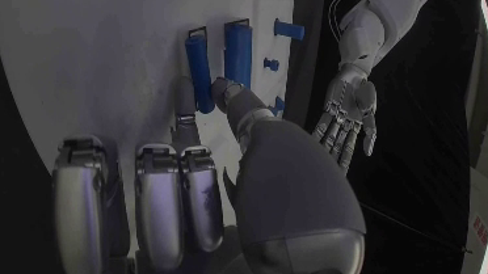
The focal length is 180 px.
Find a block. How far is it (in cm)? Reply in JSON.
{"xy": [238, 46], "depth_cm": 15.5}
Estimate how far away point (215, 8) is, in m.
0.157
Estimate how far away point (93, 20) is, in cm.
8.1
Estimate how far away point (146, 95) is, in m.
0.125
